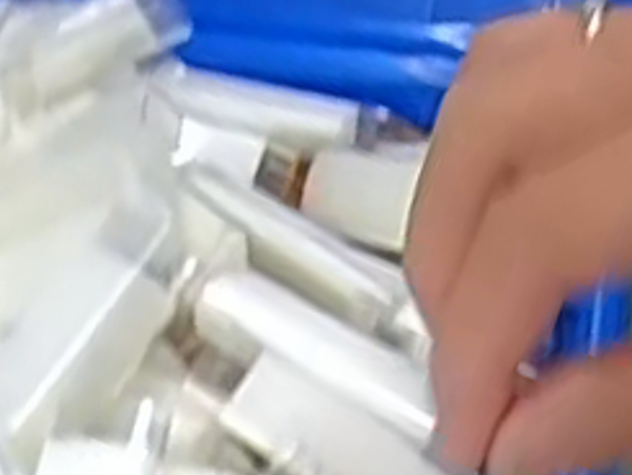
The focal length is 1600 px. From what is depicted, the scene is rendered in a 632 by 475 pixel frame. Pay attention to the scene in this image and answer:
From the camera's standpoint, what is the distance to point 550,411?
25.1 centimetres

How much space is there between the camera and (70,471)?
28.7 centimetres

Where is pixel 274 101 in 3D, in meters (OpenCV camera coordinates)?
(-0.011, -0.035, 0.412)

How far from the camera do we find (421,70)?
42.4cm

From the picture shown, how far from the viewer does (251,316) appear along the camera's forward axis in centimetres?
32.2

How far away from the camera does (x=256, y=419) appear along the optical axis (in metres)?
0.305

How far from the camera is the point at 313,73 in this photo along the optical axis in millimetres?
422

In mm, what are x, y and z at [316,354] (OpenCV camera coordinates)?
(0, 24, 320)

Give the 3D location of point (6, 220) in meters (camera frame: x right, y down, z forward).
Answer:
(-0.063, -0.003, 0.328)

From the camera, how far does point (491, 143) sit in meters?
0.256

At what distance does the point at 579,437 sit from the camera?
0.252 metres

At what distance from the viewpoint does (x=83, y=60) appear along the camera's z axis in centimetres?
36.7
